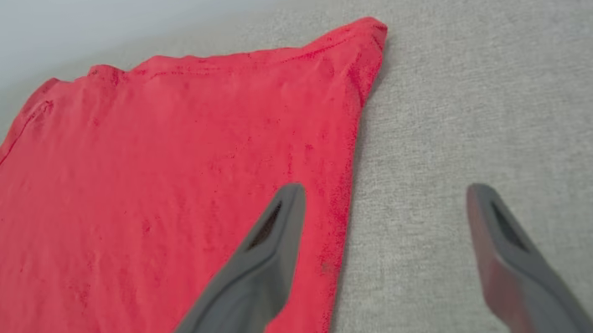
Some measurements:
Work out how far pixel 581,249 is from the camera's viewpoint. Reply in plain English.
14.6 cm from the camera.

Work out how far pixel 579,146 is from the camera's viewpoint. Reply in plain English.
16.6 cm from the camera.

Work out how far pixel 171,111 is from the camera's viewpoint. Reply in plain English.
31.1 cm from the camera.

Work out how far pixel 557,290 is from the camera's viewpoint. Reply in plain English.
6.6 cm from the camera.

